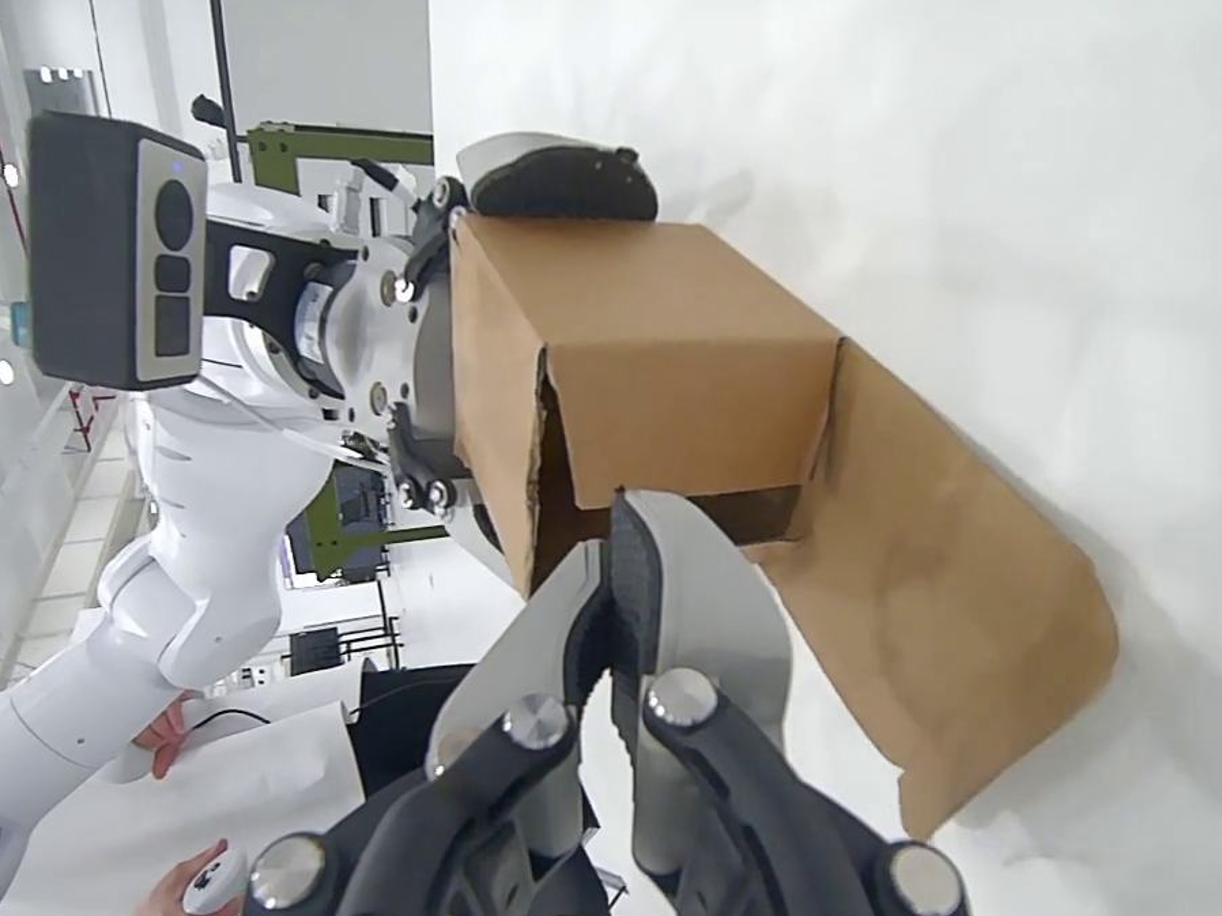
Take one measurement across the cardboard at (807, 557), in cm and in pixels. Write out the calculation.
Real span: about 18.2 cm
Opposite edges: (453, 286), (1043, 738)
Span in pixels = sqrt((1043 - 453)^2 + (738 - 286)^2) = 743 px
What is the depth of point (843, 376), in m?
0.16
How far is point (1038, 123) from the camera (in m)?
0.11
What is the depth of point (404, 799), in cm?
7.5
